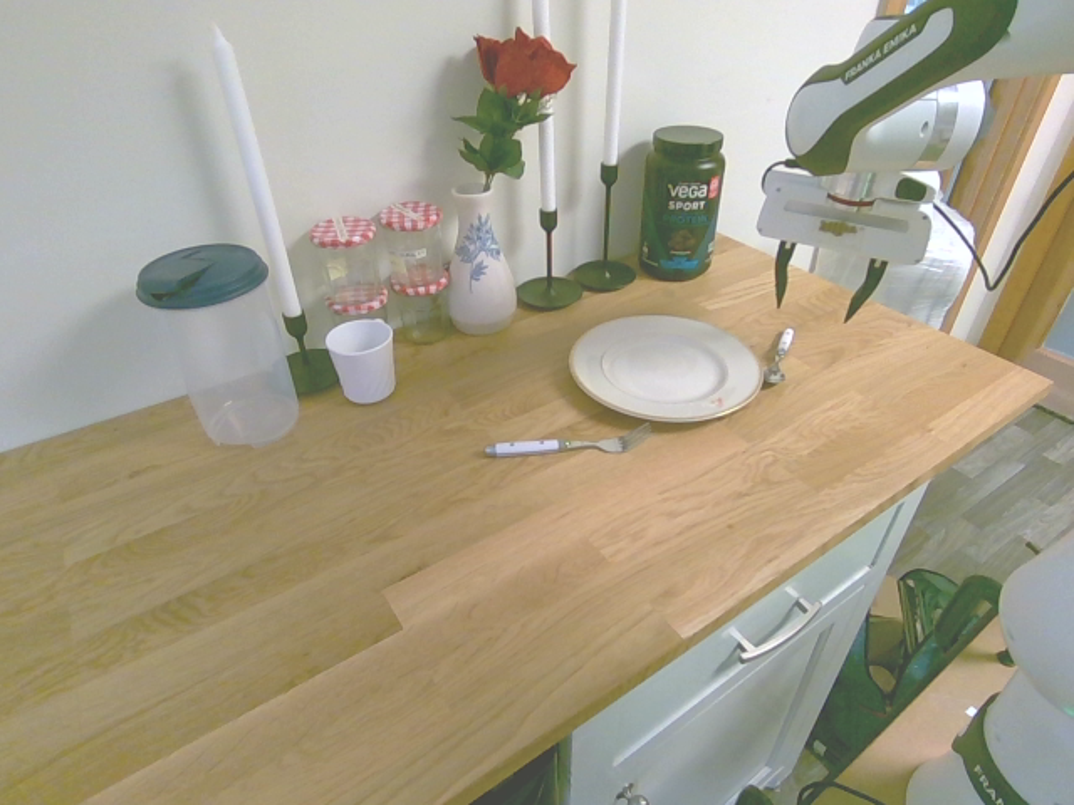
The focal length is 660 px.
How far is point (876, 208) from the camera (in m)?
0.75
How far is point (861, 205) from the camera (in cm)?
75.1
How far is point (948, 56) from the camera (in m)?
0.47
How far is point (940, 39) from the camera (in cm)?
46.9
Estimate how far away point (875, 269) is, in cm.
80.0
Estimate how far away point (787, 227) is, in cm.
81.1
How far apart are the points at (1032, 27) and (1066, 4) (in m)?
0.02
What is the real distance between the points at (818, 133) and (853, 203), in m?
0.18
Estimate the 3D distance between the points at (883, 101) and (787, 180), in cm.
25.6
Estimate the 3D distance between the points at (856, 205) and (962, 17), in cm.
31.3
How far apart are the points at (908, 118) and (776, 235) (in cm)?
23.9
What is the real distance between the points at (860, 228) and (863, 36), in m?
0.20
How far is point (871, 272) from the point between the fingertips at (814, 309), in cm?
8.9
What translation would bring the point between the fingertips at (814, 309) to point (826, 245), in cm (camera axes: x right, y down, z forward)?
-1.6, -6.8, -7.2
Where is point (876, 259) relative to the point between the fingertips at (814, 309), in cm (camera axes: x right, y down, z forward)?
4.0, -4.9, -8.3
